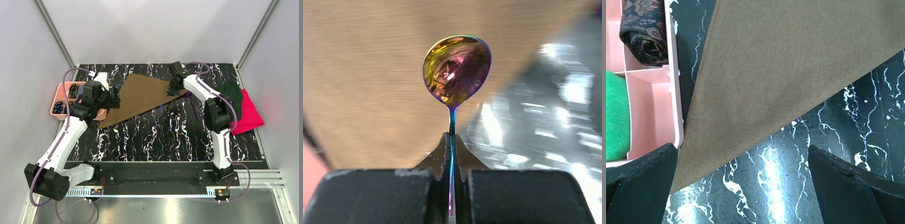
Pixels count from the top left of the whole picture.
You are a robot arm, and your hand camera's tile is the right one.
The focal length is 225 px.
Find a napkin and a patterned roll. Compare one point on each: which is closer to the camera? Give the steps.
Napkin: at (792, 66), depth ≈ 37.6 cm
Patterned roll: at (645, 23), depth ≈ 27.3 cm
Depths: 27.3 < 37.6
Closer to the camera: patterned roll
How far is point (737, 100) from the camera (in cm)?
36.3
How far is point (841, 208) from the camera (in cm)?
10.0
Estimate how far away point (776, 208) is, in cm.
35.5
